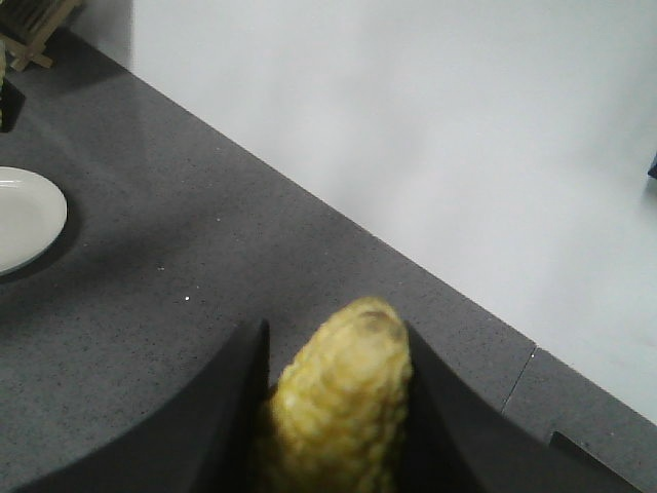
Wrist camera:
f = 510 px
**Question:** Which object, the point at (47, 78) or the point at (124, 444), has more distance to the camera? Reply in plain English.
**Answer:** The more distant is the point at (47, 78).

**Question:** Compared with the point at (522, 174), is the point at (320, 367) closer to the camera? Yes or no?
**Answer:** Yes

**Question:** What's the distance between the point at (320, 367) and the point at (538, 345), in cm? Reply in plain English.
**Answer:** That's roughly 68.0 centimeters.

